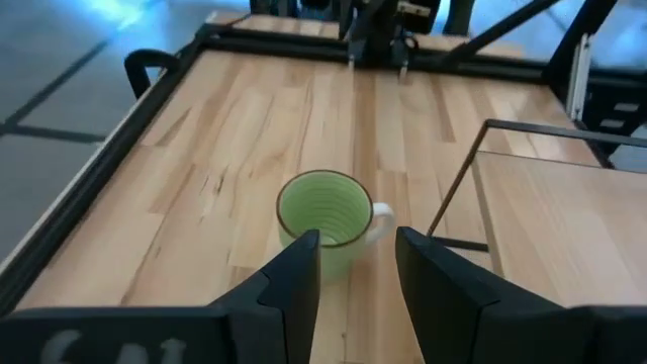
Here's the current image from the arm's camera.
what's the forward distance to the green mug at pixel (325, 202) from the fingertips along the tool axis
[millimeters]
Something like 221 millimeters.
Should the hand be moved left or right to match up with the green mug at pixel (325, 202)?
The answer is left.
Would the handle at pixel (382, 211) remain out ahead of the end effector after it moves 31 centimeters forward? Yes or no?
no
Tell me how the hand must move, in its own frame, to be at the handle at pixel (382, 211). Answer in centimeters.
Measured from the fingertips in the gripper's frame, the handle at pixel (382, 211) lies 4 centimeters to the right, 8 centimeters down and 20 centimeters forward.
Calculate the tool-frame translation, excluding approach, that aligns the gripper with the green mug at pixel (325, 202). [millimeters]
Move the gripper 13 millimeters to the left and 79 millimeters down.
